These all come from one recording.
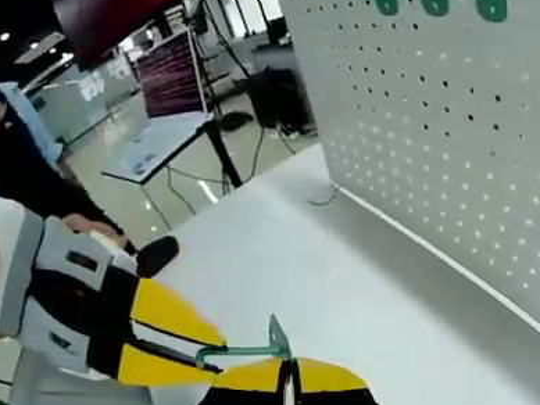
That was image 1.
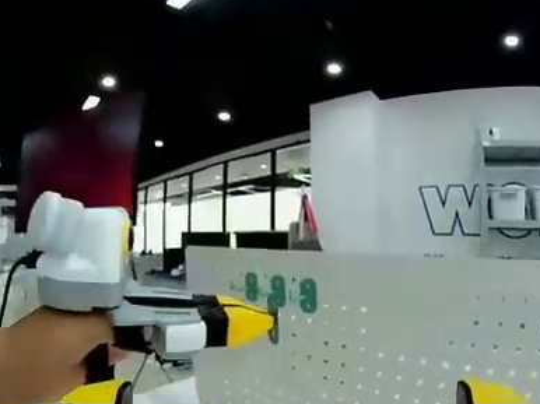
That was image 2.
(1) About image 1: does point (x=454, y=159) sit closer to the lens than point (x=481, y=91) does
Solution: No
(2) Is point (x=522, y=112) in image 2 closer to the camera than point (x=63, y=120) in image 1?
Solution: Yes
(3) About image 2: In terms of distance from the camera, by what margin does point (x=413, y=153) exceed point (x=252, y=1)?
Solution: 16.0 inches
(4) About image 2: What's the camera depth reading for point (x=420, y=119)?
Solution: 100.7 inches
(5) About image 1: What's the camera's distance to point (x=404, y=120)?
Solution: 11.1 inches
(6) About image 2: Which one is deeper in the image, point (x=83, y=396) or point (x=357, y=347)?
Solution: Point (x=357, y=347)
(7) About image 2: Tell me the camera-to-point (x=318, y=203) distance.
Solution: 115.3 inches
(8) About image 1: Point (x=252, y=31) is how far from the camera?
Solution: 188.9 inches
